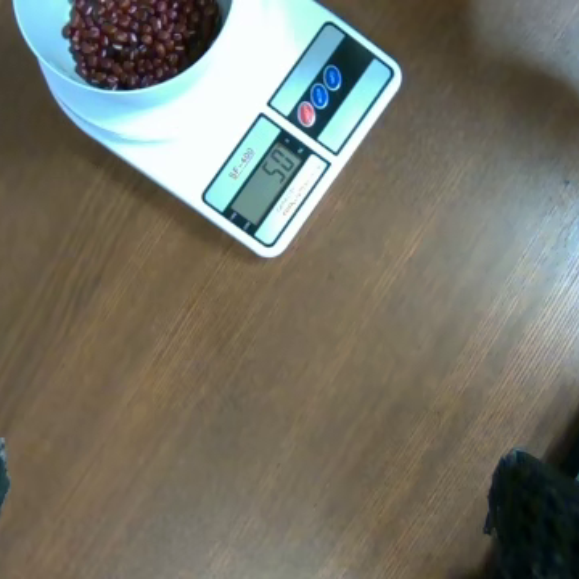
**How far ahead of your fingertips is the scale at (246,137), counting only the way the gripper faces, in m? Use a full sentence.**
The axial distance from the jaws to the scale is 0.270 meters.

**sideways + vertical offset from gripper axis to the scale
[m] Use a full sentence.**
For the TCP to aim directly at the scale, the required in-plane correction is 0.006 meters to the left and 0.013 meters up.

